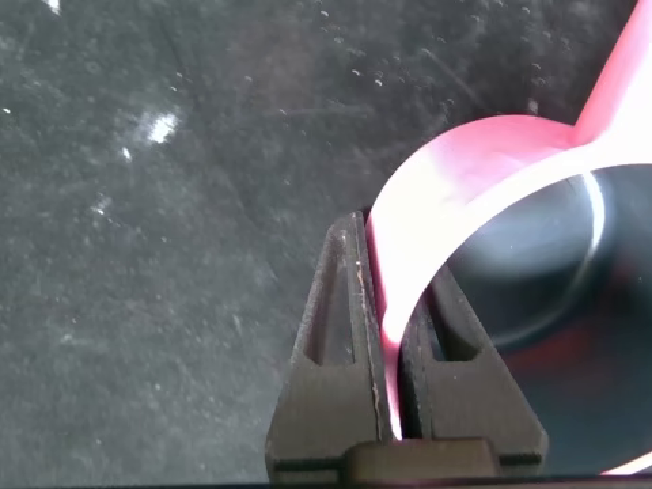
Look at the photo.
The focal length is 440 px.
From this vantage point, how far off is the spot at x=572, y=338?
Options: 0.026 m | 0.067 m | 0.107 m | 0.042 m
0.107 m
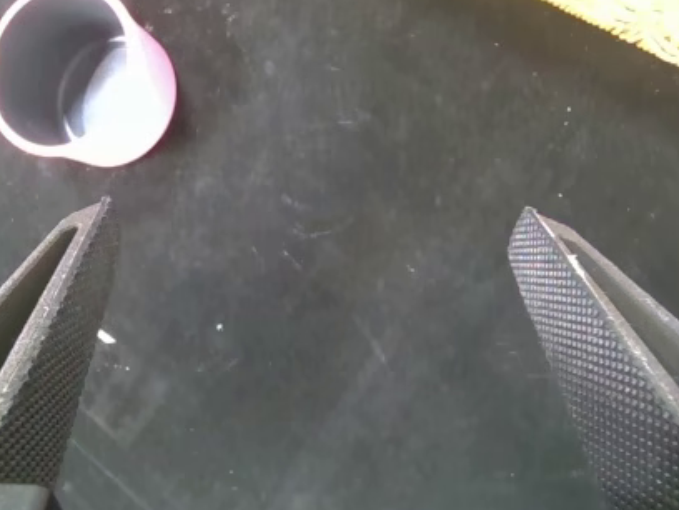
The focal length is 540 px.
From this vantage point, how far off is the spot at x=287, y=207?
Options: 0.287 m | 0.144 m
0.287 m
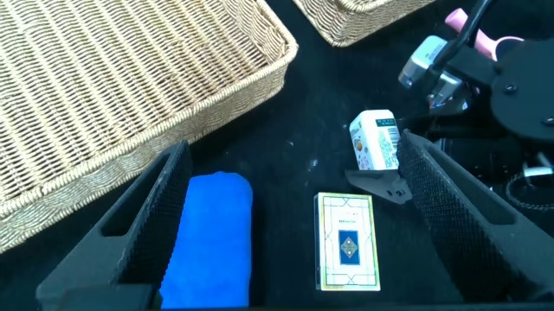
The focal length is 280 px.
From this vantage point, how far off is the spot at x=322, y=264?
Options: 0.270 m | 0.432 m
0.270 m
